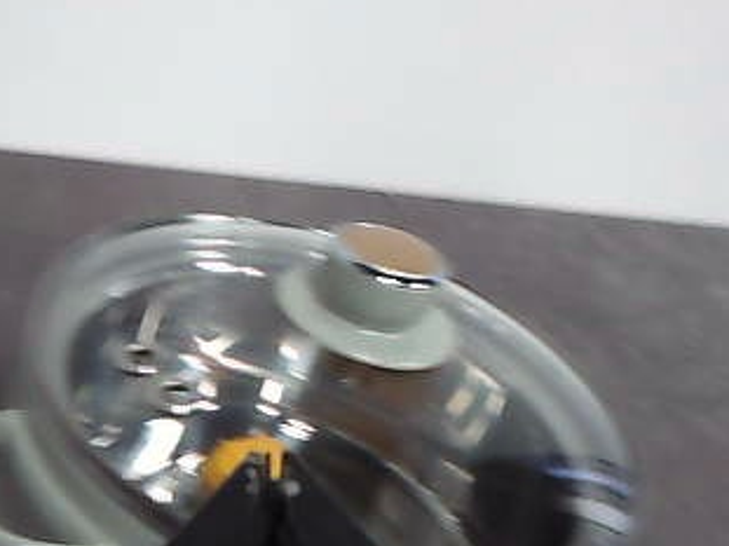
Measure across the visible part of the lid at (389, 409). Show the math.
True size ≈ 24.0 cm
Edge pixels: (35, 307), (630, 478)
Size in pixels = √((630 - 35)² + (478 - 307)²) = 619 px
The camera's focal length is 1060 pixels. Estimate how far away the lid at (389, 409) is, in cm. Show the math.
Distance from the camera = focal length · true size / size in pixels = 1060 · 24.0 / 619 = 41.1 cm
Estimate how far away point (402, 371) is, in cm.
37.8
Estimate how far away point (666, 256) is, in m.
1.03
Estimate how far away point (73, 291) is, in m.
0.41
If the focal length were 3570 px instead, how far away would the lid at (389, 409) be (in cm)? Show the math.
Distance from the camera = focal length · true size / size in pixels = 3570 · 24.0 / 619 = 138.4 cm
